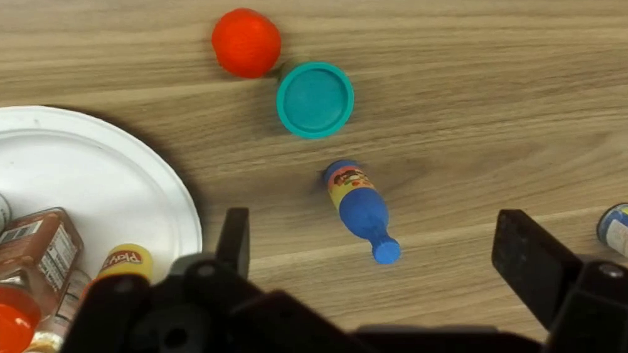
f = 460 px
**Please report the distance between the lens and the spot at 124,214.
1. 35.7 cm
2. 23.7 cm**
1

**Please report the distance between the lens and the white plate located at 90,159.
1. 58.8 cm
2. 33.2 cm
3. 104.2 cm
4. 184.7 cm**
2

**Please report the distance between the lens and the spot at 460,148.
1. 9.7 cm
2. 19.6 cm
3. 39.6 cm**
3

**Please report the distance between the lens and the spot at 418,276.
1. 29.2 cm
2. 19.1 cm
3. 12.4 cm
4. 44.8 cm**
4

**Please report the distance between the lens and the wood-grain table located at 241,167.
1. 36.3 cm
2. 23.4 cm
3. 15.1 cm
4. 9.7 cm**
1

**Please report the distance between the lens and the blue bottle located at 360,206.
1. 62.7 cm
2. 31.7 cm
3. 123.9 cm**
2

